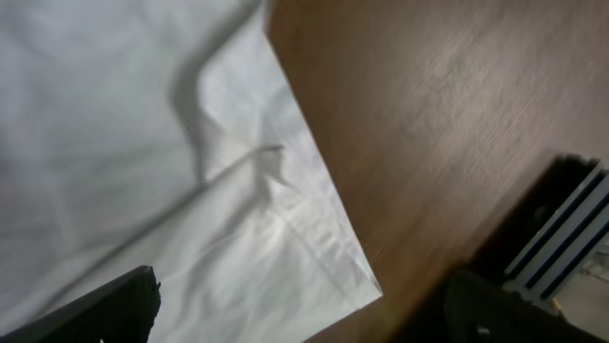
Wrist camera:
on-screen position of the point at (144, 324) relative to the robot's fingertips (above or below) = below
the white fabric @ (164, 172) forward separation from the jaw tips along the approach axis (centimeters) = 10
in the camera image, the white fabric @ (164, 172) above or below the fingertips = above
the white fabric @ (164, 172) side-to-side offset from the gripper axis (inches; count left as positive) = 3
